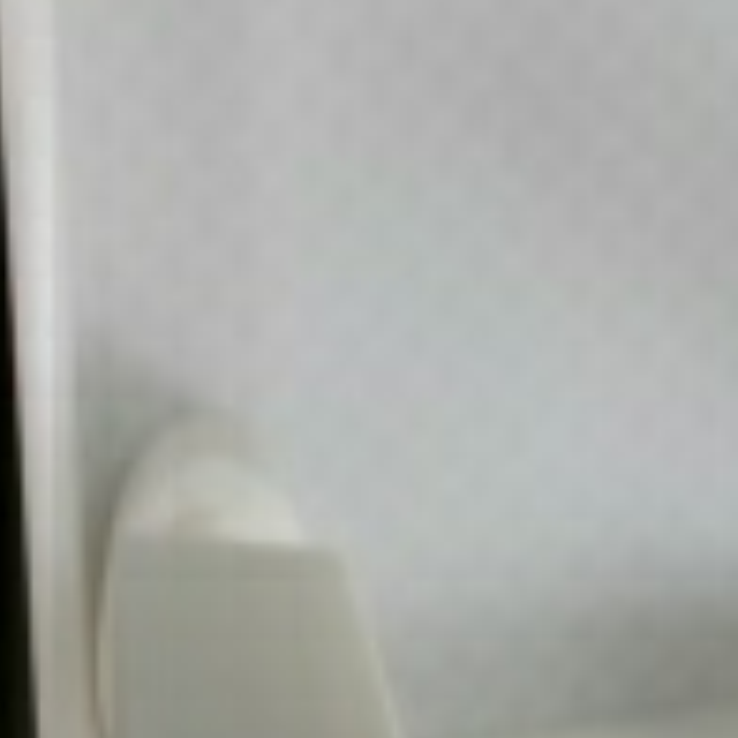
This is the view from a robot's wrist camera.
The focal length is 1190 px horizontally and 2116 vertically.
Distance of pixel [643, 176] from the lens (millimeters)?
204 mm

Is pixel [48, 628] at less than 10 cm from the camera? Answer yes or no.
no

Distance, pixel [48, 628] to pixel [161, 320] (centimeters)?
3.7 cm

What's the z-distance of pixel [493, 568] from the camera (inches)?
8.0 in

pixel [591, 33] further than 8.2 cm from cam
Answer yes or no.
yes

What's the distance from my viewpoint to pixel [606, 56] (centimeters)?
20.1 cm

